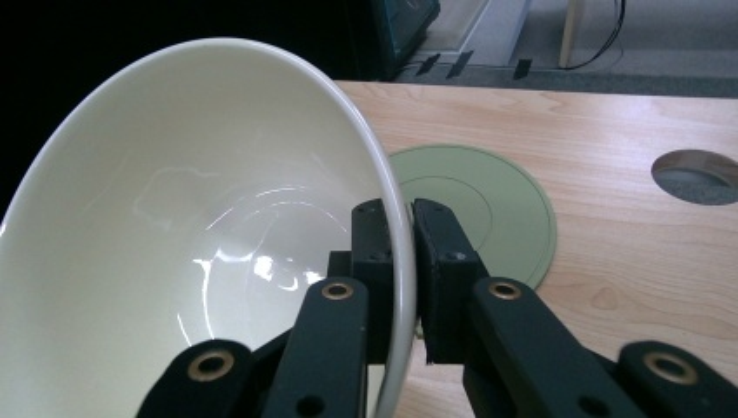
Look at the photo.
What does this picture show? A black robot gripper holds a white bowl by its rim above a wooden table with a round green disc on it.
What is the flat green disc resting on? a light wooden table
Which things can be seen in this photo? white bowl, black gripper, green disc, wooden table
Is the distance from the camera to point (246, 256) greater than the distance to the green plate @ (488, 209)? Yes or no? no
